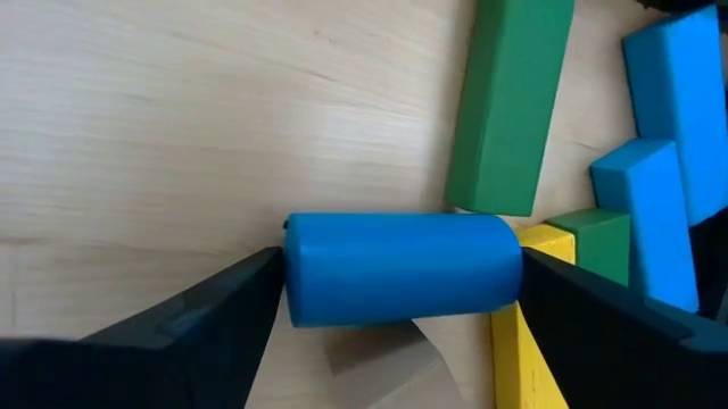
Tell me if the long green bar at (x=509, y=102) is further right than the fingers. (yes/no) yes
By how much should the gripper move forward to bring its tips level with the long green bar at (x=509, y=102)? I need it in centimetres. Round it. 1
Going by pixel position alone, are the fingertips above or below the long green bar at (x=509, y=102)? below
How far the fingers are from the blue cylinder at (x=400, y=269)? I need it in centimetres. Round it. 2
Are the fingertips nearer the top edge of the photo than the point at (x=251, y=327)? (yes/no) yes
